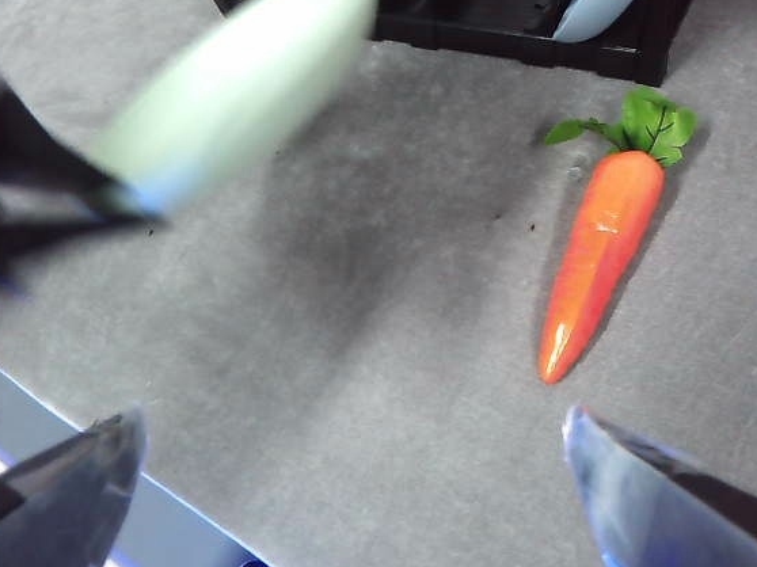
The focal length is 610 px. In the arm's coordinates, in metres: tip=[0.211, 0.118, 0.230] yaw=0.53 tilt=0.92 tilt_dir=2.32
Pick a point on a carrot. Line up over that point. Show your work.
Carrot: pixel (619, 202)
Going straight down, the gripper lands at: (475, 560)
Offset right in the picture ≈ 0.100 m
Offset up in the picture ≈ 0.174 m
Picture right, in the arm's axes = (cos(yaw), sin(yaw)) = (cos(0.53), sin(0.53)) = (0.863, 0.506)
Picture up, in the arm's axes = (-sin(yaw), cos(yaw)) = (-0.506, 0.863)
Move = offset right × picture right + offset up × picture up = 0.100 × (0.863, 0.506) + 0.174 × (-0.506, 0.863) = (-0.002, 0.201) m
Goal = tip + move = (0.211, 0.118) + (-0.002, 0.201) = (0.209, 0.319) m
Distance to move = √((-0.002)² + 0.201²) = 0.201 m
Already lined up (within 0.02 m)? 0.201 ≥ 0.02, so no
